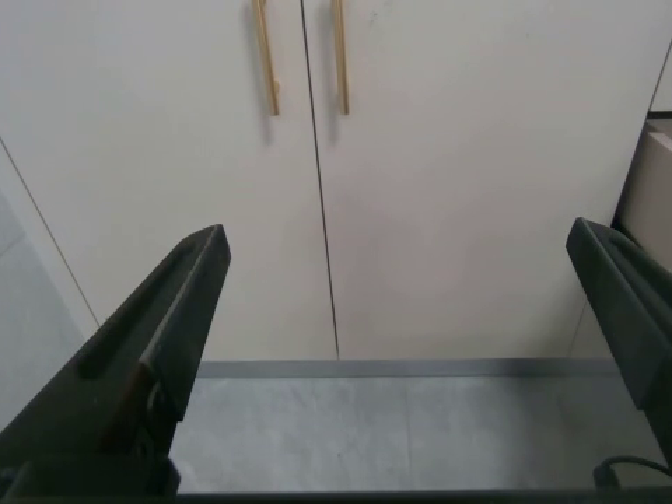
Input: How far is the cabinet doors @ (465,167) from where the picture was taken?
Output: 603 millimetres
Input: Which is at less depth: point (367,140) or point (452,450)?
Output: Point (367,140)
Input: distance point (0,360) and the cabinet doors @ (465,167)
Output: 691 millimetres
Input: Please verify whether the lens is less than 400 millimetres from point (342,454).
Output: No
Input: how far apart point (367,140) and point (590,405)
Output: 694 millimetres
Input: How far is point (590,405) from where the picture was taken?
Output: 854 millimetres
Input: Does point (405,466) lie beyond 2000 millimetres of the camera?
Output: No
